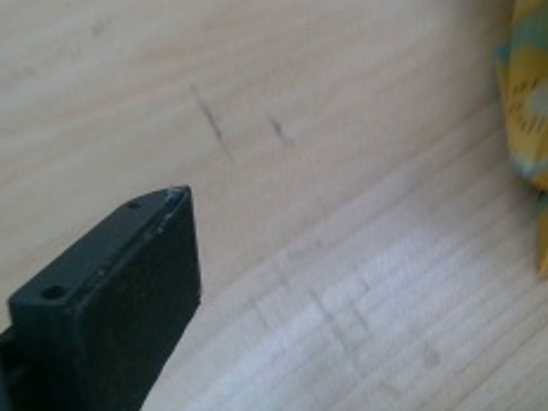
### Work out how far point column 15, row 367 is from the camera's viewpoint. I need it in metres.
It's about 0.068 m away.

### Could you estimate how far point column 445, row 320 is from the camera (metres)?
I'd estimate 0.163 m.

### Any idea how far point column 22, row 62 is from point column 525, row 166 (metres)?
Roughly 0.215 m.

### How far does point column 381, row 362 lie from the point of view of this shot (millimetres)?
Estimated at 163 mm.

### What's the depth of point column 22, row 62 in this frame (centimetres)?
Roughly 24.2 cm.

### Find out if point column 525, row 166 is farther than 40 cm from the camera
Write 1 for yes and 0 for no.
0

